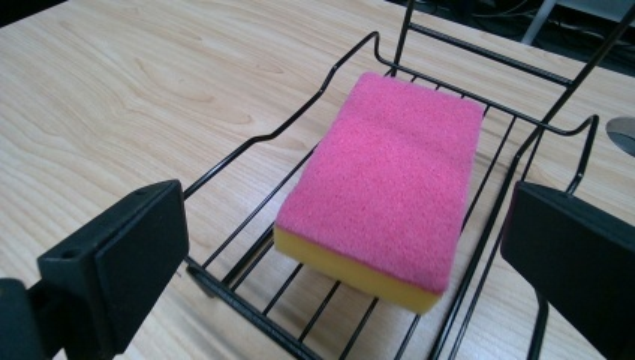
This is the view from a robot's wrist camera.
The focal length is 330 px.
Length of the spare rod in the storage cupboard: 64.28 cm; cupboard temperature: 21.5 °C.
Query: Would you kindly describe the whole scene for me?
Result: A two-layered sponge, pink above and yellow below, lies in a black wire rack on a light wood-grain surface. Two dark gripper fingers reach in from the left and right edges. Some cables can be seen in the dim area at the top right.
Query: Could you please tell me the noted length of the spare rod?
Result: 64.28 cm
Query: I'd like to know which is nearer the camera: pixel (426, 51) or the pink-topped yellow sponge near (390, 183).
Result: The pink-topped yellow sponge near (390, 183)
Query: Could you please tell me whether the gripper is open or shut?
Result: The gripper is open.
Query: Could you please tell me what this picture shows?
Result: A pink and yellow sponge rests in a black wire rack on a wooden-looking table, between two dark gripper fingers.
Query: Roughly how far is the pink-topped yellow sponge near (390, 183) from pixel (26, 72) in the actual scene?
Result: 0.331 m
